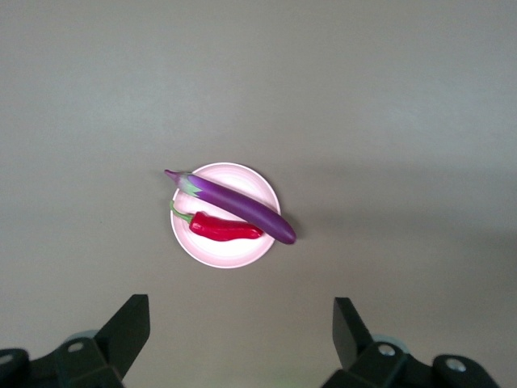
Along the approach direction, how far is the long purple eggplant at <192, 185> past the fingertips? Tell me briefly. 36.2 centimetres in the pointing direction.
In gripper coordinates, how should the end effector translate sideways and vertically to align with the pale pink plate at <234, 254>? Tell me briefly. Move 4.0 centimetres to the left and 8.3 centimetres down.
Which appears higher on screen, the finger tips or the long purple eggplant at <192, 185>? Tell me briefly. In the picture, the long purple eggplant at <192, 185> appears higher than the finger tips.
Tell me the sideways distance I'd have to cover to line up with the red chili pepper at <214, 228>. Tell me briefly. Best guess: 7.3 centimetres to the left.
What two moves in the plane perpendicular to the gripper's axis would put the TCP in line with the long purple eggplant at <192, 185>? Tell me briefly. Shift 10.4 centimetres to the left and 5.1 centimetres up.
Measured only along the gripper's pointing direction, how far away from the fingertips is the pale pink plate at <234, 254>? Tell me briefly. About 42.5 centimetres, forward only.
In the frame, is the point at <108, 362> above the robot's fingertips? No.
